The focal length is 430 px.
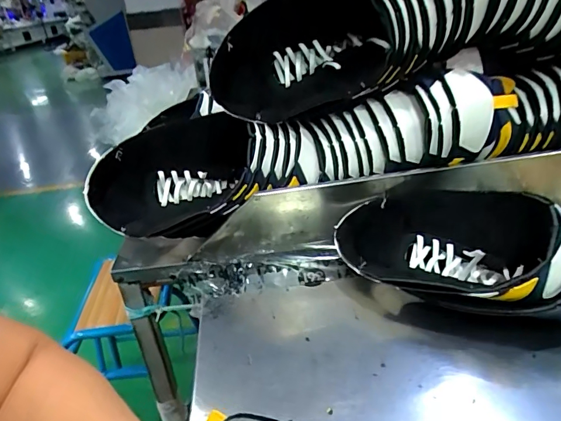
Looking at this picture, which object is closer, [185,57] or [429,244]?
[429,244]

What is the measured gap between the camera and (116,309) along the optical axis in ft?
3.809

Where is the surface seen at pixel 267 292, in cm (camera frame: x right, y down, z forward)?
(-1.5, 10.0, 52.5)

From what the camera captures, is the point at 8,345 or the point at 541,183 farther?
the point at 541,183

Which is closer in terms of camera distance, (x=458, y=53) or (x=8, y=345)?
(x=8, y=345)

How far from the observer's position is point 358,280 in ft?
1.743

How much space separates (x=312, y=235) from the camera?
0.576 meters

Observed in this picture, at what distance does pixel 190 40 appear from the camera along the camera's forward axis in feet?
6.817

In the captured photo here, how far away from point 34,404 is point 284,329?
261mm

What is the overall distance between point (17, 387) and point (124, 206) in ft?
1.017

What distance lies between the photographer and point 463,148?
53.5cm

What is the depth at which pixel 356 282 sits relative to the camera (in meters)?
0.531

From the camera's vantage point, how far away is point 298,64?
555 mm

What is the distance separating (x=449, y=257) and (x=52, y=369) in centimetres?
41.6

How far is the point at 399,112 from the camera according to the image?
21.28 inches

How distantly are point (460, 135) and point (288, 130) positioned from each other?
20.8 cm

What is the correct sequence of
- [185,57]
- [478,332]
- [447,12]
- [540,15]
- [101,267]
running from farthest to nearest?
[185,57]
[101,267]
[540,15]
[447,12]
[478,332]

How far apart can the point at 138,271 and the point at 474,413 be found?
419 mm

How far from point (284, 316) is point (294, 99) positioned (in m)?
0.279

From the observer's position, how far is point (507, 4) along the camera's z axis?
0.525 meters

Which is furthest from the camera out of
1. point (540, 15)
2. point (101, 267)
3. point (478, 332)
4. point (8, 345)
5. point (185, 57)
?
point (185, 57)

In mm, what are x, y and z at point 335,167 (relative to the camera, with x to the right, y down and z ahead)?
(71, -56, 559)

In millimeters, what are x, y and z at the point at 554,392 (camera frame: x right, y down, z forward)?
(239, 158, 376)
